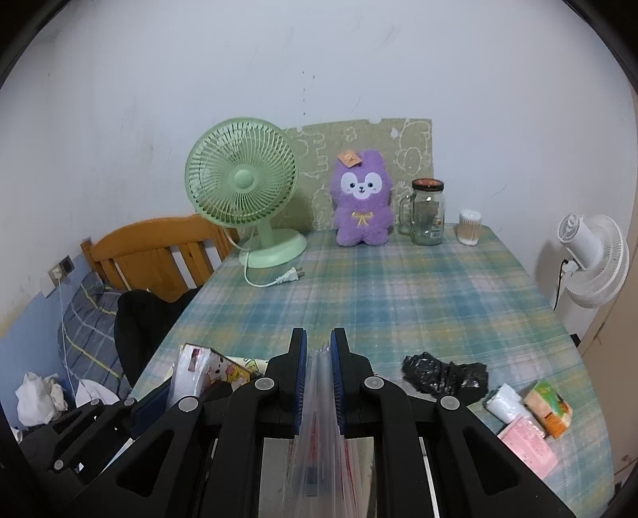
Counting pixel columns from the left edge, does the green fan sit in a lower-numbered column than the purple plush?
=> yes
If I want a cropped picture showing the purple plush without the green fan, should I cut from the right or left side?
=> left
